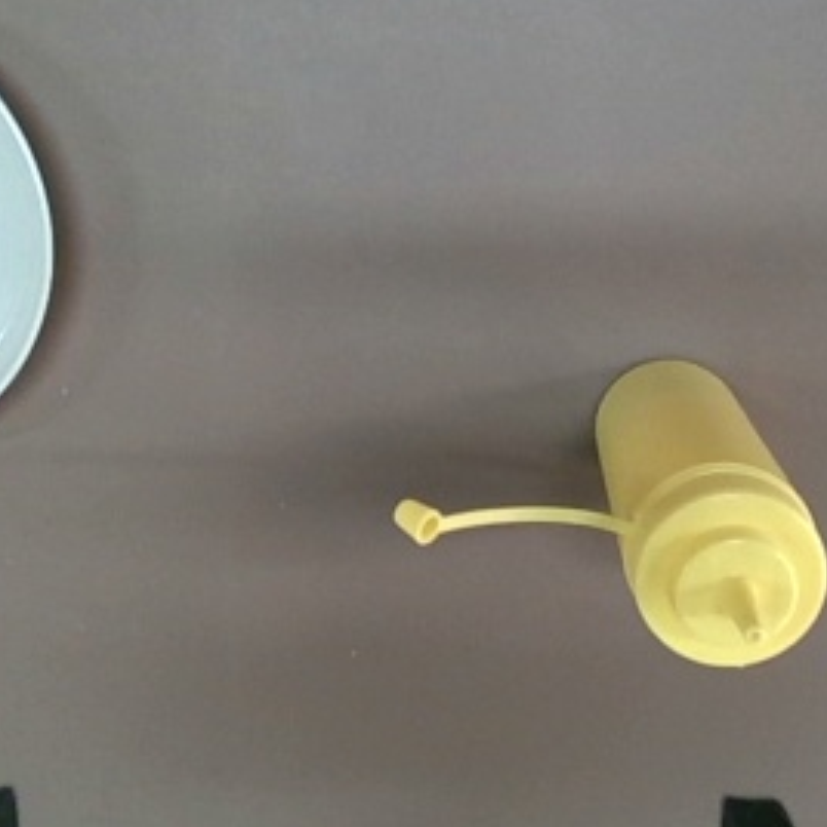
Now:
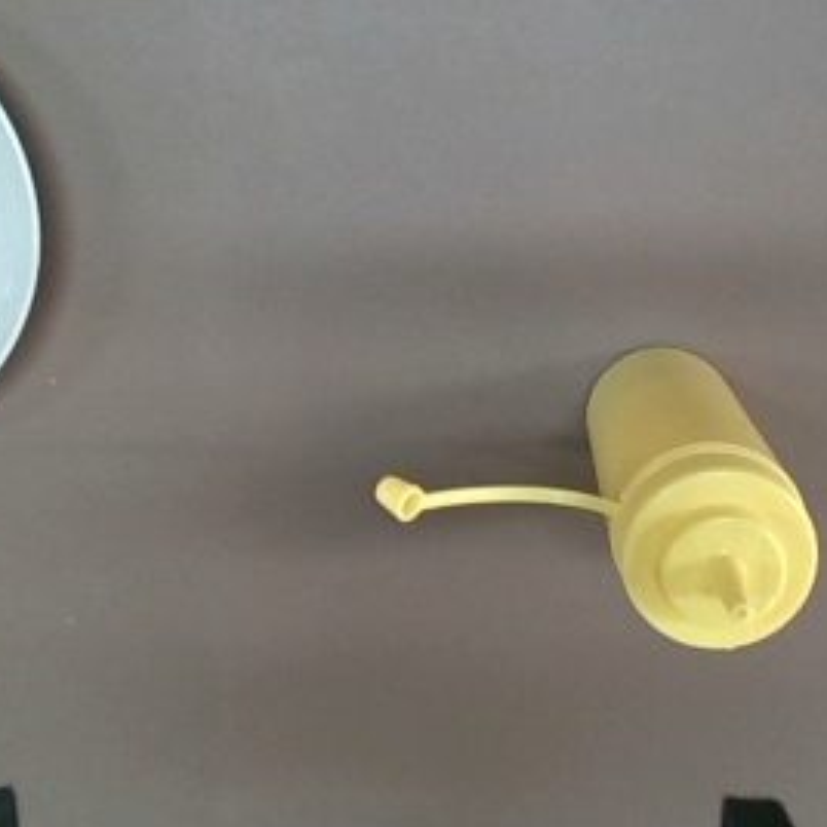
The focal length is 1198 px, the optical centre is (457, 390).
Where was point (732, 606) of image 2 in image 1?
[745, 627]
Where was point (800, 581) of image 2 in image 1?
[811, 600]
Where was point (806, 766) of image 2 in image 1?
[810, 768]
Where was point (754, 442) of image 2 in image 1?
[764, 460]
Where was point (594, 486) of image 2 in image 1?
[605, 500]
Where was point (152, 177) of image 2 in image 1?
[164, 189]
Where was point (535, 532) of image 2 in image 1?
[543, 540]
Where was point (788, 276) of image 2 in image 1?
[795, 288]
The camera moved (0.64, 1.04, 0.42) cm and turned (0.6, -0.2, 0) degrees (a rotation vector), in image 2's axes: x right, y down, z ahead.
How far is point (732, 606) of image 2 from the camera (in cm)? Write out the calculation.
Same point in image 1: (745, 627)
Lens distortion: small
Without the rotation = (745, 627) rotated by (-0.6, 0.2, 0) degrees = (750, 640)
Disparity in y = 640 - 606 = 34 px
Pixels from centre = 640 - 390 = 250 px
Depth = (focal length * move down - pixels from centre * move ahead) / disparity = (1198 * 1.04 - 250 * 0.42) / 34 = (1245.92 - 105) / 34 = 1140.92 / 34 = 33.6 cm
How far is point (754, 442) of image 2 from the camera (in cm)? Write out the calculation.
Same point in image 1: (764, 460)
Lens distortion: small
Without the rotation = (764, 460) rotated by (-0.6, 0.2, 0) degrees = (769, 473)
Disparity in y = 473 - 442 = 31 px
Pixels from centre = 473 - 390 = 83 px
Depth = (focal length * move down - pixels from centre * move ahead) / disparity = (1198 * 1.04 - 83 * 0.42) / 31 = (1245.92 - 34.86) / 31 = 1211.06 / 31 = 39.1 cm
